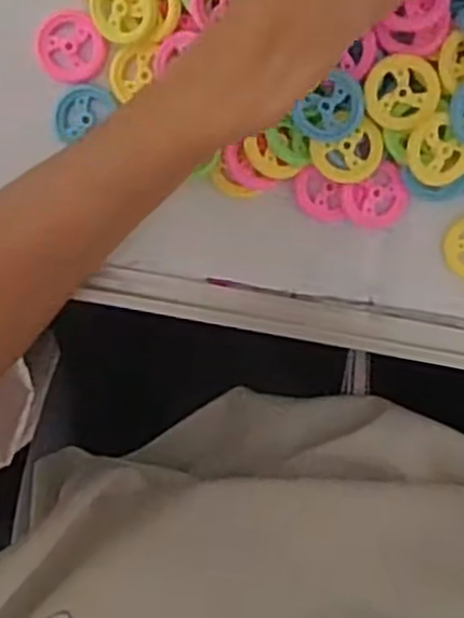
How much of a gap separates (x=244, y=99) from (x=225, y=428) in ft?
0.857

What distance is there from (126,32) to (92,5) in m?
0.017

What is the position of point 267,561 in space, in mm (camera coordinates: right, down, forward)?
(16, 112, 368)

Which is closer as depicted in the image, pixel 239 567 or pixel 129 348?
pixel 239 567

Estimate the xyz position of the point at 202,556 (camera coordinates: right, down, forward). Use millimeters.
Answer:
(-12, 108, 365)

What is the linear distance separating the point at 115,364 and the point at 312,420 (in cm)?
13.6

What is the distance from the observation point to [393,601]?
0.356 meters

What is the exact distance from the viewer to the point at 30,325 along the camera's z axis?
327 mm

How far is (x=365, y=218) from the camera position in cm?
33.9

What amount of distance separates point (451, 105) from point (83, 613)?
9.60 inches

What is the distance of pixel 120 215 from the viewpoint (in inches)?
11.33

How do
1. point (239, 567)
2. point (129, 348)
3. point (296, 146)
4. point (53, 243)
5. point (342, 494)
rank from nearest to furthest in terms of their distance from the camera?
point (53, 243), point (296, 146), point (239, 567), point (342, 494), point (129, 348)

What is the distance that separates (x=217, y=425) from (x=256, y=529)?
102mm

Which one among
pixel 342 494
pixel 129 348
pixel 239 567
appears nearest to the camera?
pixel 239 567

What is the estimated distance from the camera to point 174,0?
0.315 metres

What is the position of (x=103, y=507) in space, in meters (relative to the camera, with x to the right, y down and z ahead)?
(-0.059, 0.091, 0.385)

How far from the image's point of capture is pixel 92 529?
0.366m

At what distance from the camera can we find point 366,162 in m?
0.324

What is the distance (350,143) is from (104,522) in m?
0.200

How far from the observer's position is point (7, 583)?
0.323m

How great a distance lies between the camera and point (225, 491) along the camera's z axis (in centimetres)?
41.7

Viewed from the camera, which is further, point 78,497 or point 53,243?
point 78,497

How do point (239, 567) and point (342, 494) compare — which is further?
point (342, 494)
